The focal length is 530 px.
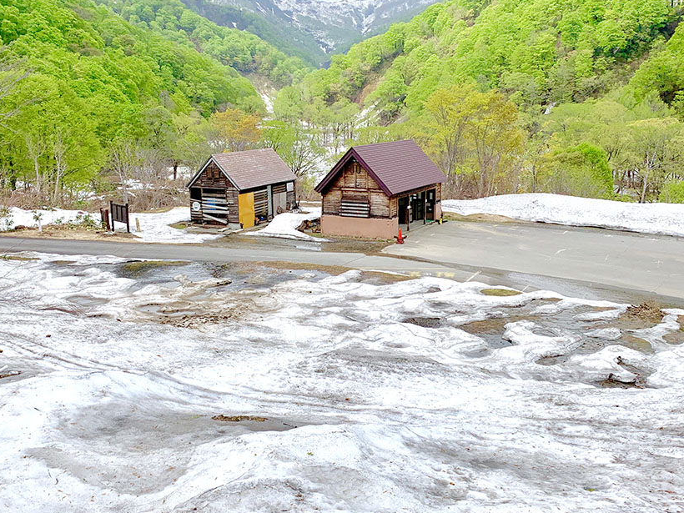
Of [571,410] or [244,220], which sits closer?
[571,410]

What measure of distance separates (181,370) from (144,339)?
195cm

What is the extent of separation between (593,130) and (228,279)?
3635 centimetres

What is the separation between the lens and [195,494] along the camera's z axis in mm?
4696

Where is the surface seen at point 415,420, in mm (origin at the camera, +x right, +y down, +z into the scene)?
(1037, 2300, 7631)

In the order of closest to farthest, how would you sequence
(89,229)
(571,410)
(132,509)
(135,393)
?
1. (132,509)
2. (135,393)
3. (571,410)
4. (89,229)

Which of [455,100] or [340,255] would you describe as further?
[455,100]

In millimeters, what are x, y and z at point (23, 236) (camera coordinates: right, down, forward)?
(-15979, -1035, 26610)

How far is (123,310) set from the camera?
1477 cm

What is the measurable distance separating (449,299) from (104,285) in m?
11.2

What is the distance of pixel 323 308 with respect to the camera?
15423 mm

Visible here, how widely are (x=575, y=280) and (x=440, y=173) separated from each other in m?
13.1

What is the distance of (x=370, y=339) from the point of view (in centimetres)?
1251

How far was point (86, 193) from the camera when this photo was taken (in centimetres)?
4928

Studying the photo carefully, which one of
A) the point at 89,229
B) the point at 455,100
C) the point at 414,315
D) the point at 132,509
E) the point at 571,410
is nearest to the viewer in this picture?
the point at 132,509

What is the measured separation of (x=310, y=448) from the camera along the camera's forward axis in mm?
5426

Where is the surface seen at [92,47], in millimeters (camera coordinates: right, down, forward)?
(-35508, -29691, 74194)

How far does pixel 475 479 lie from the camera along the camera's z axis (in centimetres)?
574

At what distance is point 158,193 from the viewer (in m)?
44.7

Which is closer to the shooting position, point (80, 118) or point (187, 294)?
point (187, 294)

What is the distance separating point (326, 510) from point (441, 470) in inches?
71.8

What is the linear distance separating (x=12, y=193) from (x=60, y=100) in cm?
911

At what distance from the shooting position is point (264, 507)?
4.43 meters
